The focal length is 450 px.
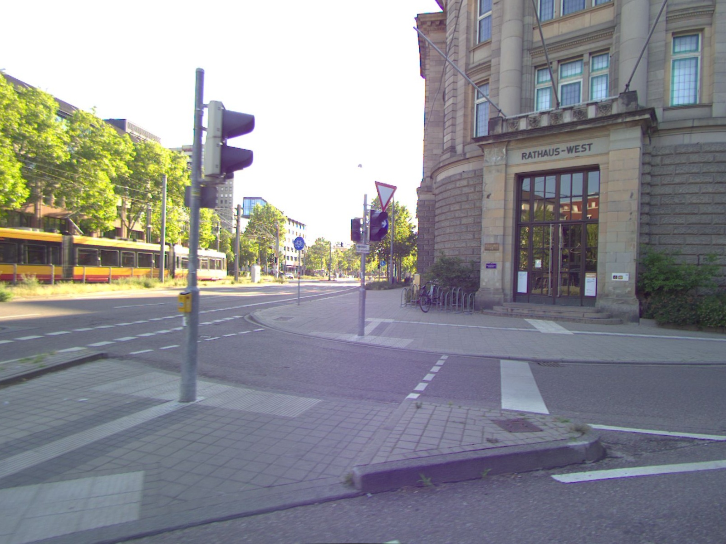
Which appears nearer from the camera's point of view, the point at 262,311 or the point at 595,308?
the point at 262,311

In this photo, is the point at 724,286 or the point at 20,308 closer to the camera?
the point at 20,308

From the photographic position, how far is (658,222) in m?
16.2

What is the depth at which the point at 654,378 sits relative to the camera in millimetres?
6987

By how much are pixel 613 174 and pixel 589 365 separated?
10349 millimetres

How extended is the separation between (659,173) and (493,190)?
5749 mm

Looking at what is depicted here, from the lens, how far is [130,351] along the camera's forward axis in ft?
24.6

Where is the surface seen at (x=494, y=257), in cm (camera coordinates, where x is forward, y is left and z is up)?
(1828, -535, 57)

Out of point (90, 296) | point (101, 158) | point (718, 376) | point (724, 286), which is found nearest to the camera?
point (718, 376)

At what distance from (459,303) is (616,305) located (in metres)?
5.73

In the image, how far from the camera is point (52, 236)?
96.6 feet

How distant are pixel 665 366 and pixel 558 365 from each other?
79.2 inches

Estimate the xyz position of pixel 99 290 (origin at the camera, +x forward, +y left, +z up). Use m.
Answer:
(20.38, 12.10, -0.82)

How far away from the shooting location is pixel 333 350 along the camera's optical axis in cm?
861

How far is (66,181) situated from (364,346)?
4581 centimetres

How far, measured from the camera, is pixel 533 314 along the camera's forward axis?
16265mm

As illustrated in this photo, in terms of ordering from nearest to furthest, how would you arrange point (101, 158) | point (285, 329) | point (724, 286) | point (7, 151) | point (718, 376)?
1. point (718, 376)
2. point (285, 329)
3. point (724, 286)
4. point (7, 151)
5. point (101, 158)

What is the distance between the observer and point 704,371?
788 cm

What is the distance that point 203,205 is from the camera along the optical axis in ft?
16.1

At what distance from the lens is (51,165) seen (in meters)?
42.4

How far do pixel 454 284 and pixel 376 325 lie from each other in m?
9.58

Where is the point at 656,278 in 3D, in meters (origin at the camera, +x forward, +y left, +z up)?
(14.59, -9.53, -0.20)

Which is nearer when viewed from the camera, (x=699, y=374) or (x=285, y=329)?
(x=699, y=374)
